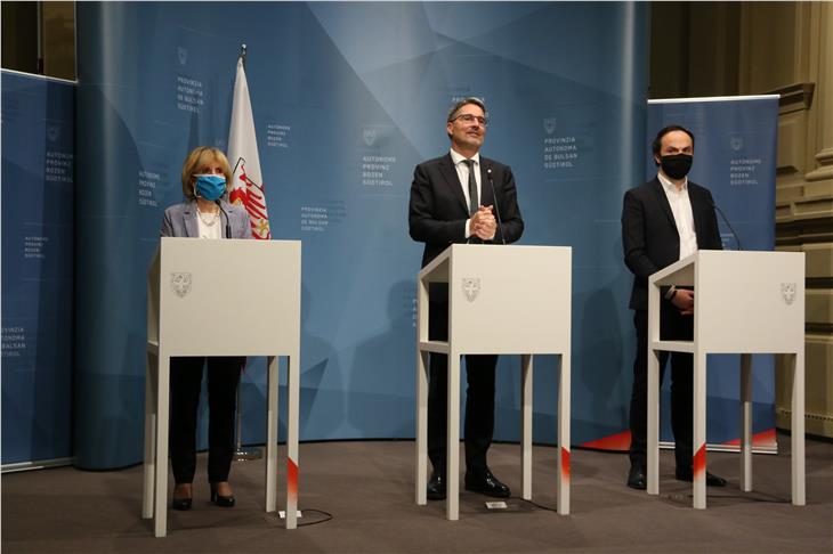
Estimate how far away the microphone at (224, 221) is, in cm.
334.8
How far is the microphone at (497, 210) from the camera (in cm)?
348.0
